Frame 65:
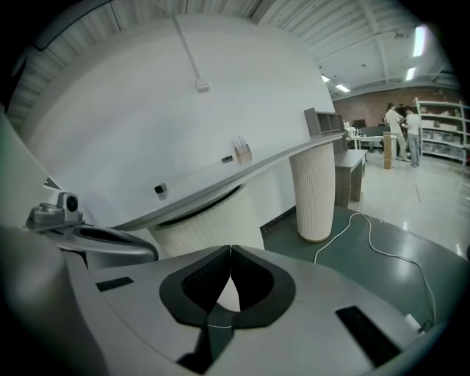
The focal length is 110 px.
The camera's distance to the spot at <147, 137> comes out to 0.54 metres.
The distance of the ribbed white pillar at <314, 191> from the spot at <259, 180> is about 0.40 metres.
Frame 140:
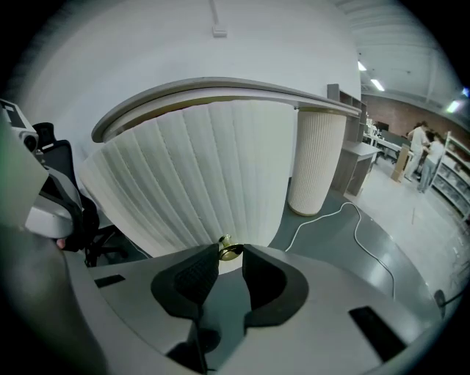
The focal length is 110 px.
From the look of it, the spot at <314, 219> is 0.68 metres from the camera.
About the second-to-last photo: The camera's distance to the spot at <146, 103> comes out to 0.48 metres.
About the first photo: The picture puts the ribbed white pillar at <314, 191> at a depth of 0.56 metres.
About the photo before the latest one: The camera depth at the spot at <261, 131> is 0.79 metres.
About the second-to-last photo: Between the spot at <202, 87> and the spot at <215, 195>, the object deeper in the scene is the spot at <202, 87>.
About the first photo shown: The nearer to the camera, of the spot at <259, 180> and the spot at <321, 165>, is the spot at <321, 165>.
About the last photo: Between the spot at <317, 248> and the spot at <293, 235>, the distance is 0.17 metres.
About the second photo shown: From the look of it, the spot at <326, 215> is 0.69 metres from the camera.
